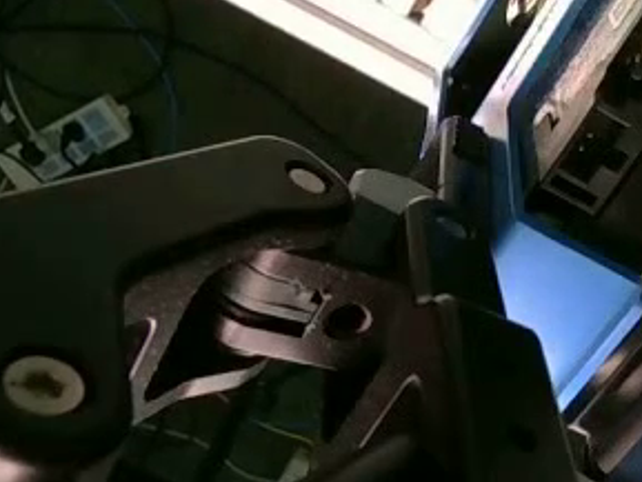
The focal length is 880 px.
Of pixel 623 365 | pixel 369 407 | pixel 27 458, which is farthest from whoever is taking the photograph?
pixel 623 365

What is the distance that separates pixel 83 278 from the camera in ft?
0.275

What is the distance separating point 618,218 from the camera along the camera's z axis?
5.09 inches

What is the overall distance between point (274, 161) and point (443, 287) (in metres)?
0.027

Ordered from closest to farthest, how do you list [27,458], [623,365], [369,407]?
[27,458], [369,407], [623,365]

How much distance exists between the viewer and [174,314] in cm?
9.9

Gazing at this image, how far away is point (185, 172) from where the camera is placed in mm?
104

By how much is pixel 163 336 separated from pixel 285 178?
25mm

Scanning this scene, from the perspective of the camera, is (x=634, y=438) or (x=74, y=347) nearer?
(x=74, y=347)

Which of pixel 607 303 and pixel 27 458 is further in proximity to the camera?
pixel 607 303

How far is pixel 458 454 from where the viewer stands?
7.8cm

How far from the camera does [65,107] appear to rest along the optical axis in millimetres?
1461

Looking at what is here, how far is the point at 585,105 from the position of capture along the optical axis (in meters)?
0.127

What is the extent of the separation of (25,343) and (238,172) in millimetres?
39

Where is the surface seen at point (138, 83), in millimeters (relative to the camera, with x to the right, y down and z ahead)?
(-274, -241, 1416)

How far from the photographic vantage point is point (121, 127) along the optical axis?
1.446 m

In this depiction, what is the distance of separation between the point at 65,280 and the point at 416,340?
37mm

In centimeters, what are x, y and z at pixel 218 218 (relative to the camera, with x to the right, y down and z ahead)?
(-1.1, -0.2, 9.9)

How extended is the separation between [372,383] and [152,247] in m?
0.030

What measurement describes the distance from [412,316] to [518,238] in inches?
1.38

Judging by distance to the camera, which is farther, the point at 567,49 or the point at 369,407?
the point at 567,49

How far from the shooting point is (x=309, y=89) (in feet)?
4.473

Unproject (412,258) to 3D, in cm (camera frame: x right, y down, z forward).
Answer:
(1.1, 0.2, 10.9)
